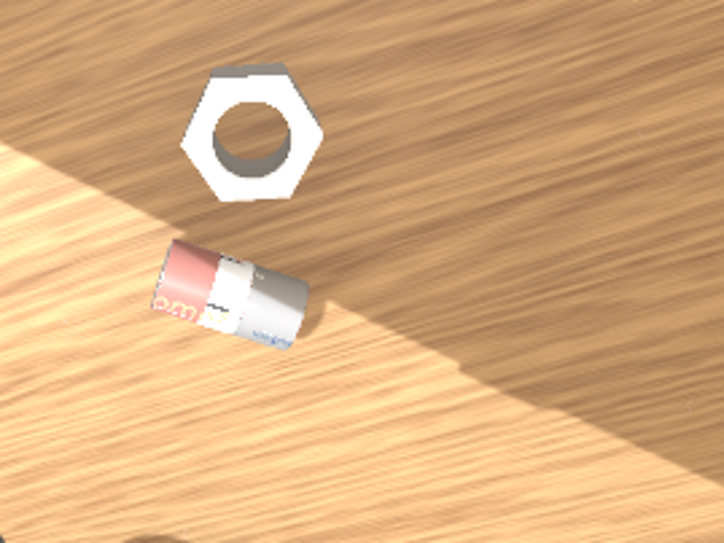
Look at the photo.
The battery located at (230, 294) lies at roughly 10.7 inches from the camera.
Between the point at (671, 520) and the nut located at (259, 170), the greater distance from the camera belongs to the point at (671, 520).
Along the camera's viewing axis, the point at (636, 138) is 11.6 inches out.
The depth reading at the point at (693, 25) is 11.1 inches.
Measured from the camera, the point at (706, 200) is 12.1 inches away.
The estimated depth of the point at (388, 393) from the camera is 12.8 inches.
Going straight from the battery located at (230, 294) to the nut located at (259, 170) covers 1.6 inches.
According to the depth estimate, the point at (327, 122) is 10.9 inches from the camera.
